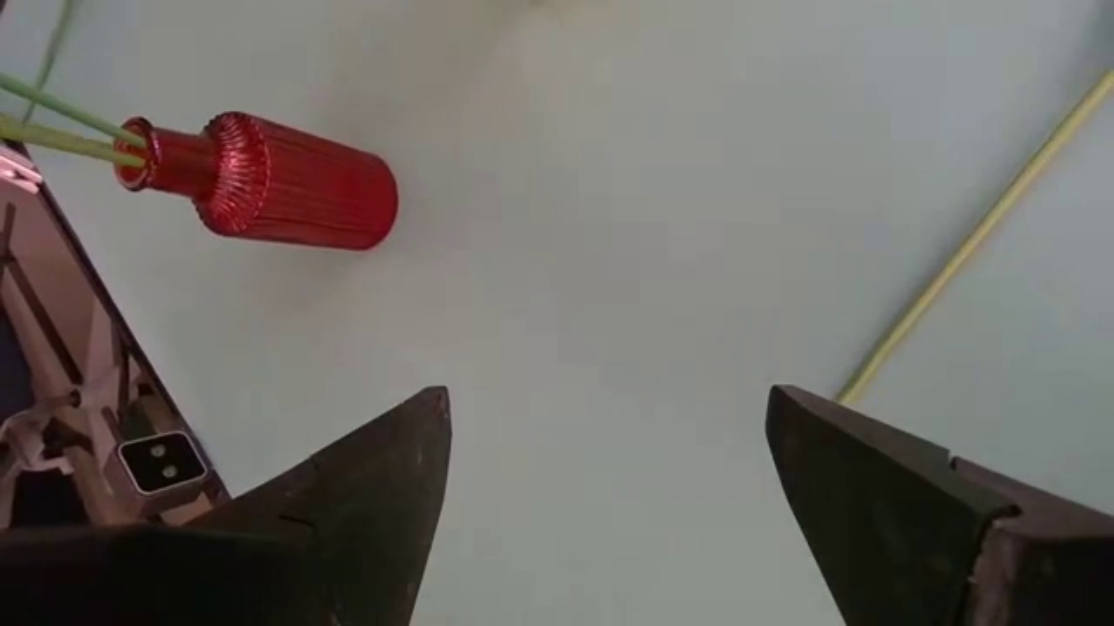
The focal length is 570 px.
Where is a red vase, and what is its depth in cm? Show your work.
Position in the image: (281, 185)
Edges: (146, 146), (391, 225)
Size in the image = sqrt((391 - 146)^2 + (225 - 146)^2) = 257 px
Physical size ≈ 12.0 cm
Distance = focal length * physical size / size in the image = 570 * 12.0 / 257 = 26.6 cm
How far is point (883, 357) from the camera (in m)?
0.23
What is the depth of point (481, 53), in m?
0.30
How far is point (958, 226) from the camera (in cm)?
21.7
